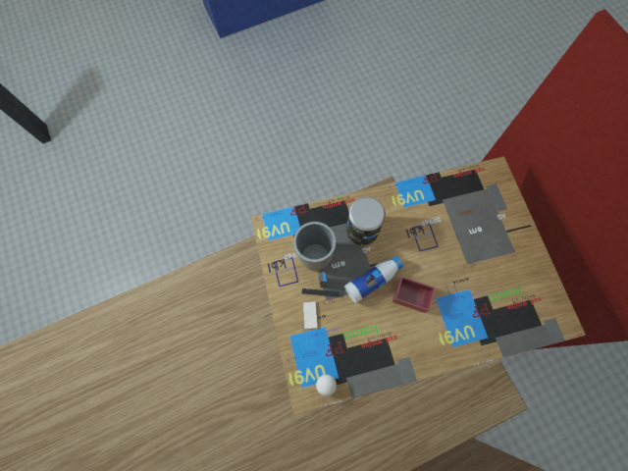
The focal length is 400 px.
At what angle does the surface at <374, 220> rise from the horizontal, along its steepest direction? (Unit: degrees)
1
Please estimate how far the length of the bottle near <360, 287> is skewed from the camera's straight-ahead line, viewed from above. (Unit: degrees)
59
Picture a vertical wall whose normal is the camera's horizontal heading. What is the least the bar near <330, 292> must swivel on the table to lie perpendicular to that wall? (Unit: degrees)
82
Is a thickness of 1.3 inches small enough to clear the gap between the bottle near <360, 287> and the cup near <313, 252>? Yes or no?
yes
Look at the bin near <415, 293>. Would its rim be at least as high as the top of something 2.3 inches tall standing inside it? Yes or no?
no
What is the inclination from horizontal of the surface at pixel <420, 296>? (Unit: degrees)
0
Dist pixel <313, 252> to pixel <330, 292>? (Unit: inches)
3.9
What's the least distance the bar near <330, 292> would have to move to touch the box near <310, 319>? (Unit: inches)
0.6
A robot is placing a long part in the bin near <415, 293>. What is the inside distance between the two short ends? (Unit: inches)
2.6
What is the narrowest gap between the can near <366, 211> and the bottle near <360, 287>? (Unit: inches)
2.0
